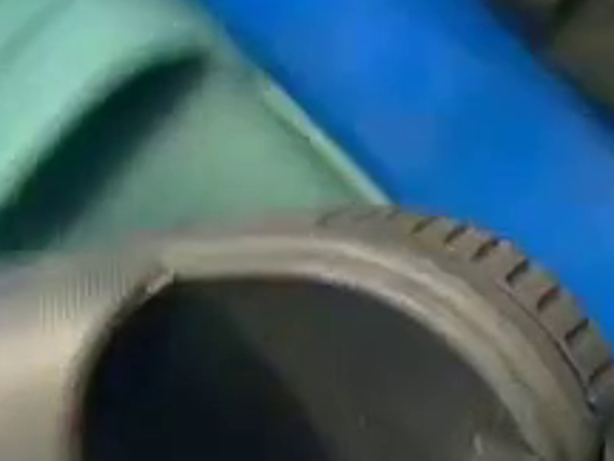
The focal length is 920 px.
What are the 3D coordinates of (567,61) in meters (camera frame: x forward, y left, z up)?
(0.260, -0.075, 0.049)

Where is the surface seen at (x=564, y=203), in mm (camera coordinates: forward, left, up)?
(265, -76, 8)

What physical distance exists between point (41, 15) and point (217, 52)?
0.051 m

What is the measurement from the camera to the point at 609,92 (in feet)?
0.831

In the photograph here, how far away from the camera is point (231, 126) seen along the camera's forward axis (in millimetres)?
288

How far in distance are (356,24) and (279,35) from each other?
2.6cm

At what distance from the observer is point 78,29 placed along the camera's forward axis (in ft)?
0.934

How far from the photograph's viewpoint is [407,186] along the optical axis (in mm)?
287

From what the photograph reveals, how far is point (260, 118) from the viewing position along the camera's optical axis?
0.287 meters

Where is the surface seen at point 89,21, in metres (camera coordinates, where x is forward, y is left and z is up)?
(0.284, 0.059, 0.058)

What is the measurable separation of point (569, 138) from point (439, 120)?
4.1 centimetres

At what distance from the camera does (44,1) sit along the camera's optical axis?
29.4 cm

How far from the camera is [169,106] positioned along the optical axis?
29.2cm

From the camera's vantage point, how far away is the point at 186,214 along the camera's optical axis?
0.293 metres

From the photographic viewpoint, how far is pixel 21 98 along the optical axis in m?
0.286
